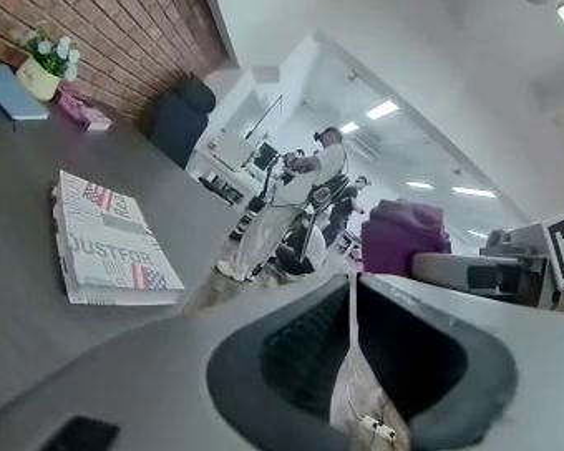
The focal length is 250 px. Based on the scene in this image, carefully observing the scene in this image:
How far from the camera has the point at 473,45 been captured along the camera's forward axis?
1550mm

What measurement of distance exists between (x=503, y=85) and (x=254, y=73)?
8.271ft

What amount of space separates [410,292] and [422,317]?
0.019 meters

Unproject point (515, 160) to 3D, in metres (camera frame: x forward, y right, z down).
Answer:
(1.837, 2.400, -0.549)

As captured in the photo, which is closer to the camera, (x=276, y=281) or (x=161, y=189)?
(x=161, y=189)

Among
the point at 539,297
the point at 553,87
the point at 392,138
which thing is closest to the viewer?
the point at 539,297

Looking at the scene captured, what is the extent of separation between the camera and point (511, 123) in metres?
1.739

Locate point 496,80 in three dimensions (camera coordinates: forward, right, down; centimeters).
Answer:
(162.9, 214.6, -138.3)

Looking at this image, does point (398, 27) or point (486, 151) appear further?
point (486, 151)

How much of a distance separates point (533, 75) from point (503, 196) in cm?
137.7

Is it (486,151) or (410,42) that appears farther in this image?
(486,151)

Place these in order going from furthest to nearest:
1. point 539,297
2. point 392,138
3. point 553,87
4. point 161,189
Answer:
point 392,138 > point 553,87 > point 161,189 > point 539,297

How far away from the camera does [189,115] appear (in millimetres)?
1470

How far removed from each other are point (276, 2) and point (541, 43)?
235.6 cm

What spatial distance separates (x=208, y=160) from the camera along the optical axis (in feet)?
6.294

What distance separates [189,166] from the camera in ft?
6.187

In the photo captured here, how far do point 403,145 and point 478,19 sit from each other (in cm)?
331.0

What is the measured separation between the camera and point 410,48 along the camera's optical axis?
1.610 m

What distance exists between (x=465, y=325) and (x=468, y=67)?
2741 millimetres

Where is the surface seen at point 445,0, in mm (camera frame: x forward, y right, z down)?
(1360, 1435, -2041)

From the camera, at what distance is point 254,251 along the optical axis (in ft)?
7.363

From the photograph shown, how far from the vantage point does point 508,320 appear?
57 millimetres

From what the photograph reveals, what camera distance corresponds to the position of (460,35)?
1534 millimetres
